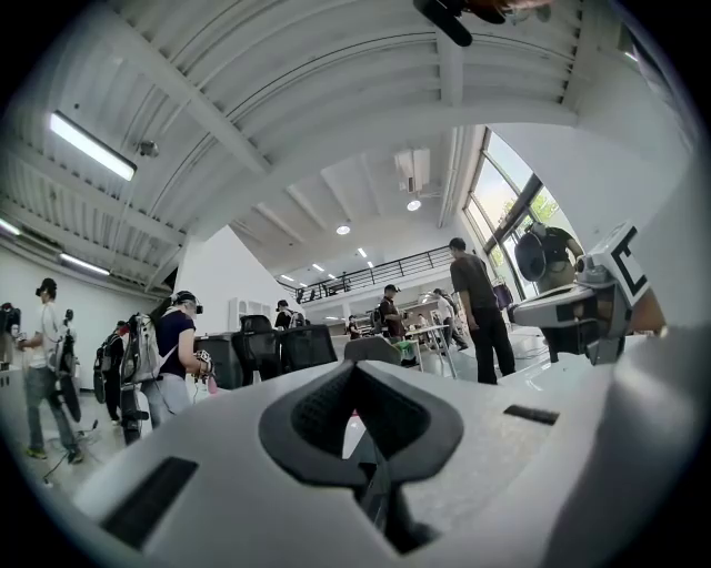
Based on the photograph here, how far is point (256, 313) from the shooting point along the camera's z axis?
335.5cm

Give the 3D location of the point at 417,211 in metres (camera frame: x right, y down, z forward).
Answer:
(2.830, -3.175, 7.063)

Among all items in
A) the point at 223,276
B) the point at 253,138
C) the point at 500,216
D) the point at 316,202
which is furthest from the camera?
the point at 316,202

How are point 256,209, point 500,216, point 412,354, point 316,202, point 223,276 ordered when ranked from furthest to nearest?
point 316,202 → point 256,209 → point 500,216 → point 223,276 → point 412,354

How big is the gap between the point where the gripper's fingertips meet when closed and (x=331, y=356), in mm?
1329

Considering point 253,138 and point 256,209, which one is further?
point 256,209

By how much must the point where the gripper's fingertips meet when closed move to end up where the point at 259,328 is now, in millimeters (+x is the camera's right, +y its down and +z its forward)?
(-874, 386, 1259)

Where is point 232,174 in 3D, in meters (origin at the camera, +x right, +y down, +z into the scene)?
(-1.309, -1.139, 1.379)

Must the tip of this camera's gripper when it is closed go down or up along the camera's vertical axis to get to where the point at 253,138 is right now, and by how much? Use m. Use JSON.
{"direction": "up", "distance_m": 1.368}

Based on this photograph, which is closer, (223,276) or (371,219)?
(223,276)

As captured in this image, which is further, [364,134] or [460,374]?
[460,374]

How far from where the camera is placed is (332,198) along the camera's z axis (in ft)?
20.268

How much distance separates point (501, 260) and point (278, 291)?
22.473 feet

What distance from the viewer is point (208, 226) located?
1649 millimetres

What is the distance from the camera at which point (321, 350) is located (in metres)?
1.298

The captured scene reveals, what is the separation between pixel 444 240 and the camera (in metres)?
6.773

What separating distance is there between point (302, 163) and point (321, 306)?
21.497 feet

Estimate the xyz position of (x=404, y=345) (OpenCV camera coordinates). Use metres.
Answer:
(0.511, 0.667, 1.614)

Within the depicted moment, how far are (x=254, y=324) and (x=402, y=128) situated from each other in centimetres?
218.2

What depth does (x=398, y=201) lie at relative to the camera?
664.8cm

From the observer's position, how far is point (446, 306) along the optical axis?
15.217 feet

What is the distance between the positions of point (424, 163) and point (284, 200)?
504.2 cm

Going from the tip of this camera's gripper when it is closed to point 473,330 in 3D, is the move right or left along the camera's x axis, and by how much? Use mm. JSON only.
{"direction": "right", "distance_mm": 1076}

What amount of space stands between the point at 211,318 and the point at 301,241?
238.88 inches

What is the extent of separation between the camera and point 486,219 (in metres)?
4.351

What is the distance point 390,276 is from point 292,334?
6044mm

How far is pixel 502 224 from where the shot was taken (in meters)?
3.605
